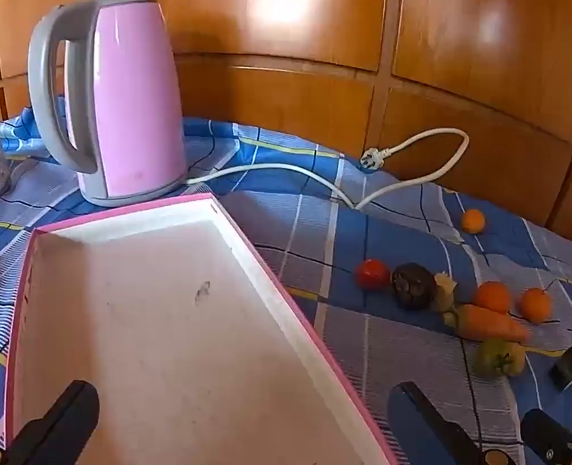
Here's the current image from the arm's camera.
Need the farther of the surface at x=288, y=317 and the surface at x=83, y=164 from the camera. Answer: the surface at x=83, y=164
Need the farther of the surface at x=412, y=155 and the surface at x=13, y=421 from the camera. Answer: the surface at x=412, y=155
Need the farther of the surface at x=487, y=265 and the surface at x=402, y=152 from the camera. Answer: the surface at x=402, y=152
Is it more than 10 centimetres from the camera to the surface at x=66, y=327? True or false? Answer: true
